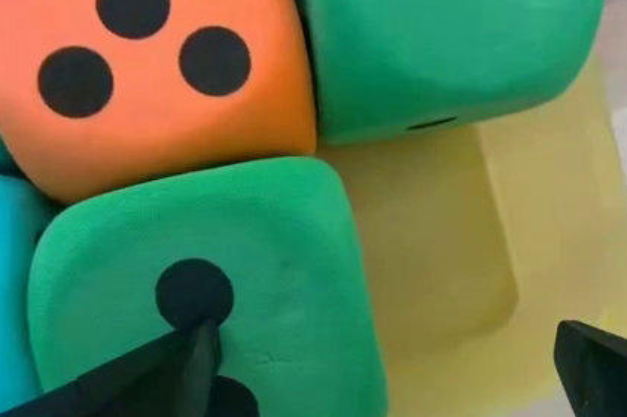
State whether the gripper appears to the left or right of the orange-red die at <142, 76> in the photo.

right

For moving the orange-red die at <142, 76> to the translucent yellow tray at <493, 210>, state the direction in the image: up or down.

down

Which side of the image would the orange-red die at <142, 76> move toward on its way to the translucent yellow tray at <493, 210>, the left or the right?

right

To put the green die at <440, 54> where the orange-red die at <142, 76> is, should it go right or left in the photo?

left

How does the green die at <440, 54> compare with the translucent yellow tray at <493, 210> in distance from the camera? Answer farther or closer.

closer

